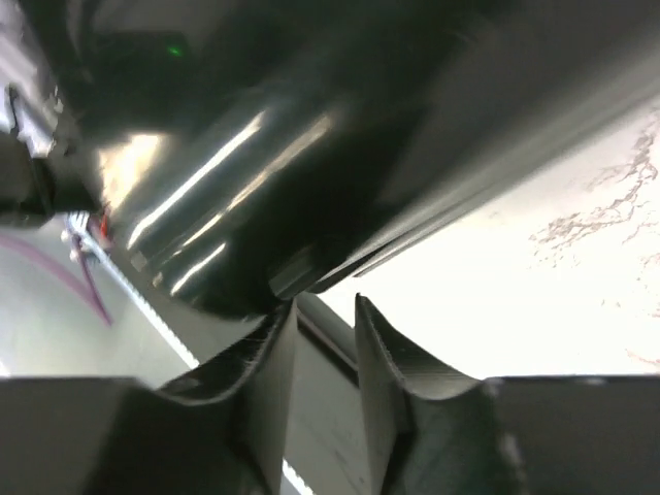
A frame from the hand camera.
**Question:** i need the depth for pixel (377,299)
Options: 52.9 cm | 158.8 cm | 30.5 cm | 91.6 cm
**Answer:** 30.5 cm

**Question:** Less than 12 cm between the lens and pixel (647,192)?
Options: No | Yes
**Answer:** No

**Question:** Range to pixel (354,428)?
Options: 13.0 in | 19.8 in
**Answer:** 13.0 in

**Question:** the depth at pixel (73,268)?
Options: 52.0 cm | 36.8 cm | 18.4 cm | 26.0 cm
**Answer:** 52.0 cm

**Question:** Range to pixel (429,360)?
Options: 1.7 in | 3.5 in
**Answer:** 3.5 in

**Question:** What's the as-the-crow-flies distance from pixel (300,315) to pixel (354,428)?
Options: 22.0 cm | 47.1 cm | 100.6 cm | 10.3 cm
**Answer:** 10.3 cm

